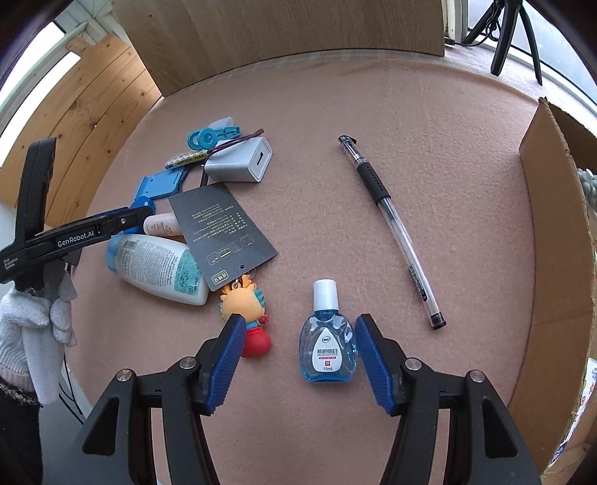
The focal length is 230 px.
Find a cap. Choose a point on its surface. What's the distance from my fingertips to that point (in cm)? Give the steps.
Where the fingertips would meet: at (301, 322), depth ≈ 12.9 cm
Cap: at (324, 288), depth ≈ 12.2 cm
Forward = object depth - fingertip depth = 12.2 - 12.9 = -0.7 cm
Right of the fingertips ≈ 1.2 cm
Down from the fingertips ≈ -2.1 cm
Straight-line distance = √(forward² + right² + down²) = √((-0.7)² + 1.2² + (-2.1)²) = 2.5 cm
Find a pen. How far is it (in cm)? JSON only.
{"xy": [382, 199], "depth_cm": 13.1}
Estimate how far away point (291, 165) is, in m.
0.170
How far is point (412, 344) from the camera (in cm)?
10.9
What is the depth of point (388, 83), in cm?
17.3
